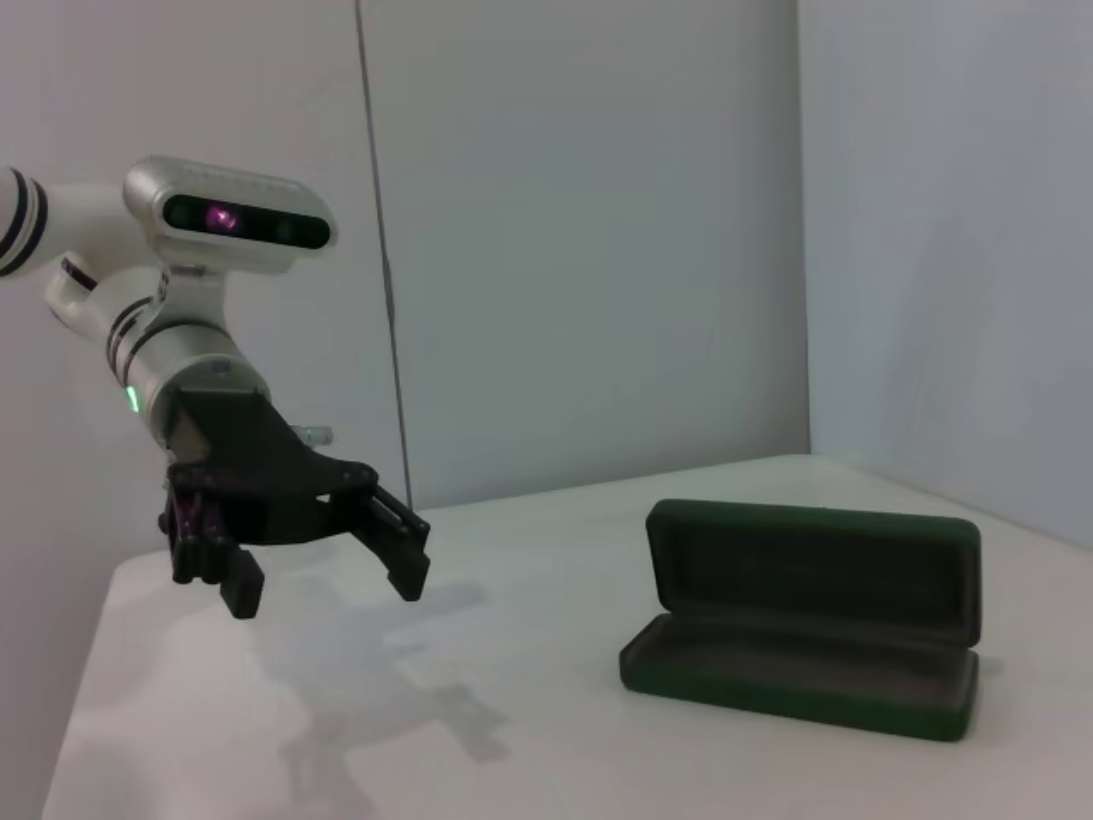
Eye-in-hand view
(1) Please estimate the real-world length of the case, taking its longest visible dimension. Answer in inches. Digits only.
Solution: 6.4
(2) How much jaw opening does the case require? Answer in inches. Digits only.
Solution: 4.1
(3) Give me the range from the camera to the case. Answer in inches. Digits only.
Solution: 20.8
